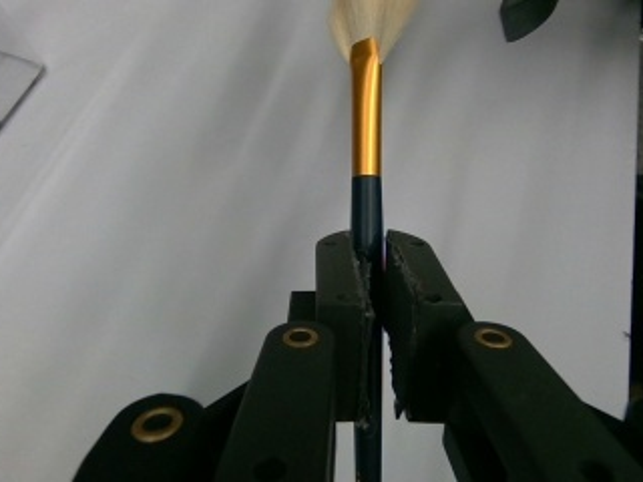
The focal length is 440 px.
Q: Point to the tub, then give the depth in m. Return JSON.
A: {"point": null, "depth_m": null}
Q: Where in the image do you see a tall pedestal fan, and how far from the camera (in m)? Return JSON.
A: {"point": null, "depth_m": null}
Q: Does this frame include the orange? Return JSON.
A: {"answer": false}
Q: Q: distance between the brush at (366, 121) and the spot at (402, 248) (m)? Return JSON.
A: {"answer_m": 0.028}
